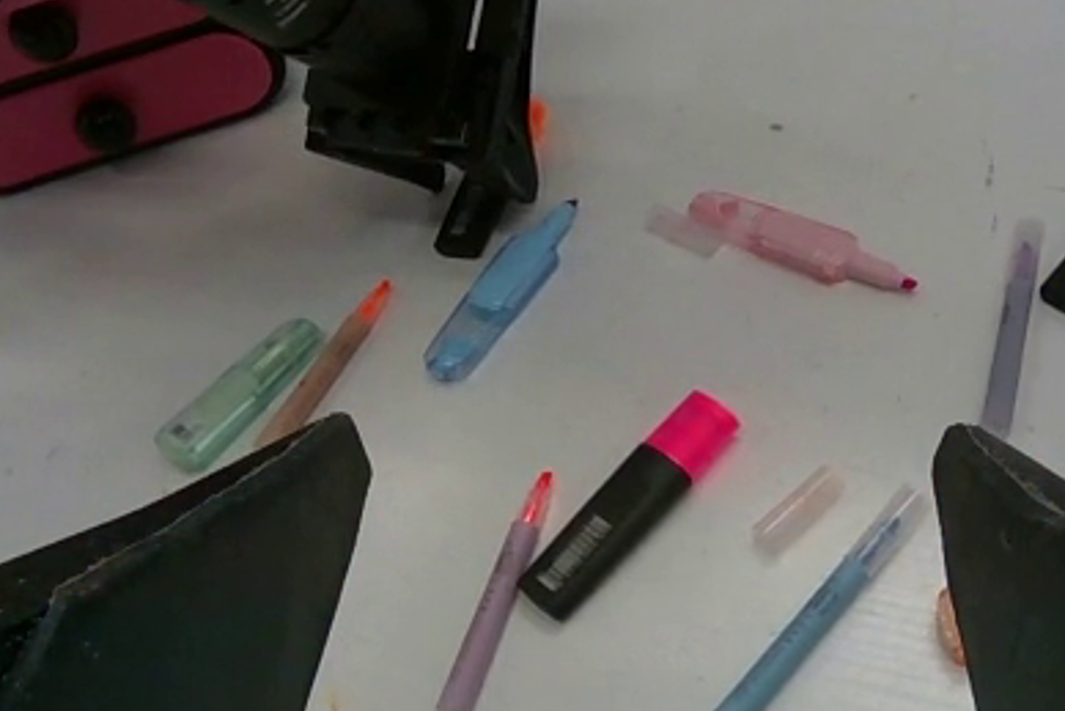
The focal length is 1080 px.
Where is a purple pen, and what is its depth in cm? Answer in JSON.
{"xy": [487, 627], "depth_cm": 39.5}
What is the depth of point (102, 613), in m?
0.084
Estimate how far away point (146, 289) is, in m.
0.539
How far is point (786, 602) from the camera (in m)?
0.392
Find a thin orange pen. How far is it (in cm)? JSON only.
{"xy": [358, 325], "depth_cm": 49.9}
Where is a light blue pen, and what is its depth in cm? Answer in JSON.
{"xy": [896, 520], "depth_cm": 40.7}
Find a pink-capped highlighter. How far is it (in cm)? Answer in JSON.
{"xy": [791, 242], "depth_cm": 49.5}
